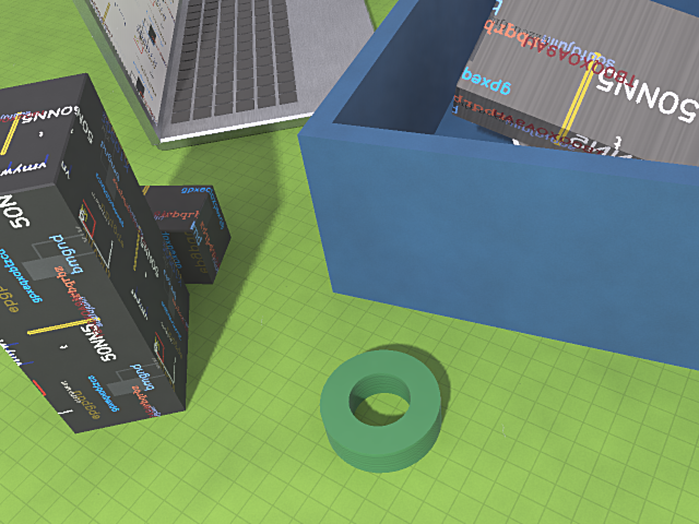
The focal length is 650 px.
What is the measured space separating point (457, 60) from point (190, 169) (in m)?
0.239

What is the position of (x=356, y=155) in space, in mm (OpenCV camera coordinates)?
(4, -53, 326)

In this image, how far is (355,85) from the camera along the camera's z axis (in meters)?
0.359

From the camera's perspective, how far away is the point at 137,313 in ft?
1.042

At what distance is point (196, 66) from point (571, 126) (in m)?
0.399

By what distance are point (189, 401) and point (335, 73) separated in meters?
0.342

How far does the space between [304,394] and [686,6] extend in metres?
0.493

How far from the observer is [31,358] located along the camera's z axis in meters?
0.318

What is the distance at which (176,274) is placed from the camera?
0.407m

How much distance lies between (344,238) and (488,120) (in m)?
0.122

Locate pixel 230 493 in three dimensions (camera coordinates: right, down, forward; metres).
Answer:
(-0.059, 0.117, 0.328)

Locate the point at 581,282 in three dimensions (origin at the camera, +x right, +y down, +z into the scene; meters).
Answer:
(0.118, 0.010, 0.328)

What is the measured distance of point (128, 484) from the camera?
340 mm

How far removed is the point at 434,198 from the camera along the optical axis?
32.6 cm

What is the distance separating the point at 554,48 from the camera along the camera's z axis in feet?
1.268

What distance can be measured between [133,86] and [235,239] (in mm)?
162

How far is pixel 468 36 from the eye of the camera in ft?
1.844

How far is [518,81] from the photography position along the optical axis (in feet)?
1.257
